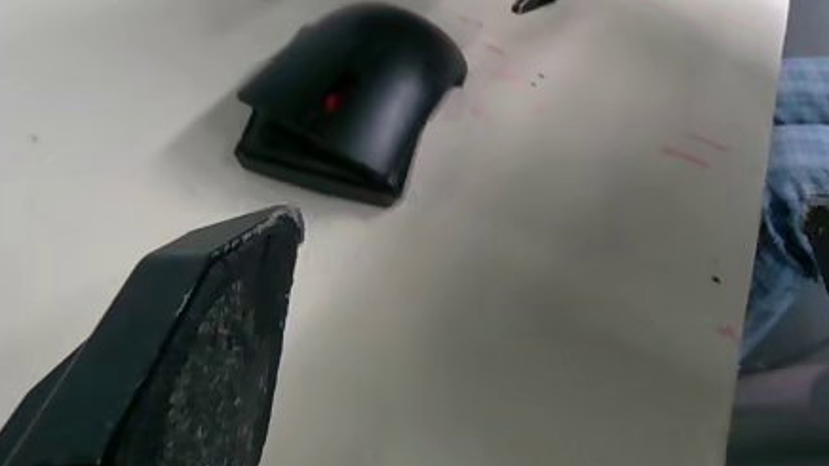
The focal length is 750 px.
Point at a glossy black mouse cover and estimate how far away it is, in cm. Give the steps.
Pixel: (345, 99)
Edges: (273, 59), (417, 138)
Size in pixels = √((417 − 273)² + (138 − 59)²) = 164 px
Physical size ≈ 6.0 cm
Distance = focal length × physical size ÷ size in pixels = 750 × 6.0 ÷ 164 = 27.4 cm
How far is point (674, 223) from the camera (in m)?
0.290
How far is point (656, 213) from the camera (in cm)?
29.3
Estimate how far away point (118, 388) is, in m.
0.059
